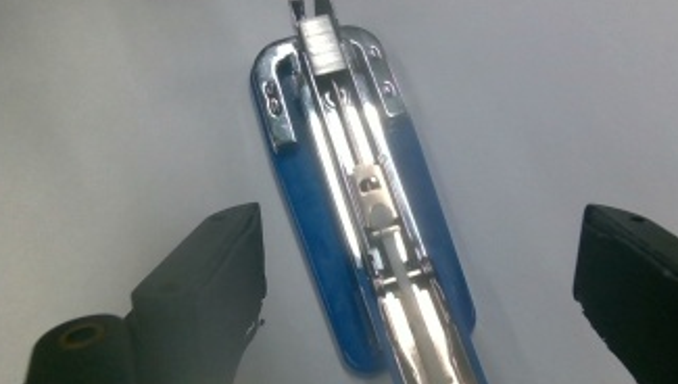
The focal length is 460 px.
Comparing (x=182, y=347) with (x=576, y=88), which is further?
(x=576, y=88)

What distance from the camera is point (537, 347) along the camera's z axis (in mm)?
157

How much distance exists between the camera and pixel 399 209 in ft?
0.47

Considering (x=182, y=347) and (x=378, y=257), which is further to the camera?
(x=378, y=257)

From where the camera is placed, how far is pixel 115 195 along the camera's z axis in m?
0.18

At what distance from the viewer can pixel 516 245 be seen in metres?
0.17

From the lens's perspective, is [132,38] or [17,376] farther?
[132,38]

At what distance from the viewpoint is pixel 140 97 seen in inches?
7.72

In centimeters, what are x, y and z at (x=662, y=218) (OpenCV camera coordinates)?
(13.1, 1.1, 17.2)

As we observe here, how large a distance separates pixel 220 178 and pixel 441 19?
12.3cm

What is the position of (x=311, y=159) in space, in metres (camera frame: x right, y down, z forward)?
(-0.009, -0.012, 0.167)

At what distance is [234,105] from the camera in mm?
194

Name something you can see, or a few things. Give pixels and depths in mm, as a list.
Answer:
- stapler (345, 193): 151 mm

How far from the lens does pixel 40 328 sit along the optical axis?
0.16 metres

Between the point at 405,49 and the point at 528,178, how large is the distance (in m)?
0.08

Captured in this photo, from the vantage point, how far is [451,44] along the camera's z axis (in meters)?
0.20

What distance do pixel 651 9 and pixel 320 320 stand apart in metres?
0.21

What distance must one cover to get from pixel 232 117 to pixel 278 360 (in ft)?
0.32
